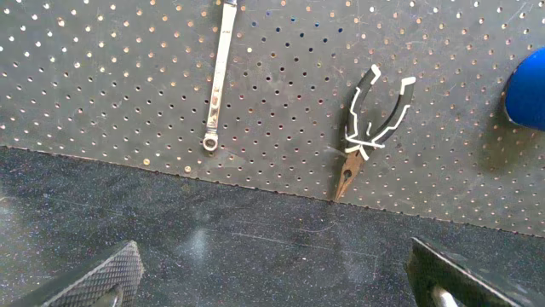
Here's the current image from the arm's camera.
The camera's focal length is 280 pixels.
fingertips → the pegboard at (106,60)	0.299 metres.
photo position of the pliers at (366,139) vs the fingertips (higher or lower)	Higher.
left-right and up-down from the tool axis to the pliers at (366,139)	0.105 metres to the right / 0.060 metres down.
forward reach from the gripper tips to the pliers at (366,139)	0.246 metres.
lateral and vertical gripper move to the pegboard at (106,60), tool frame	0.189 metres to the left / 0.032 metres up.
